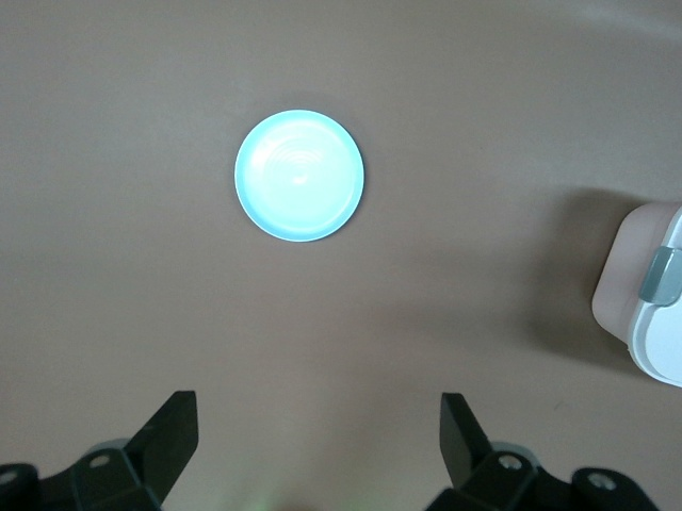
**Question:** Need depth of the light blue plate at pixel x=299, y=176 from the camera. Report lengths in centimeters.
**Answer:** 59.8 centimeters

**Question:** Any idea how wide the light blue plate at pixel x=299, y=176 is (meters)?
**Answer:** 0.185 meters

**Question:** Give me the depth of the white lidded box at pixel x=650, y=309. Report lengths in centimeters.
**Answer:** 46.8 centimeters

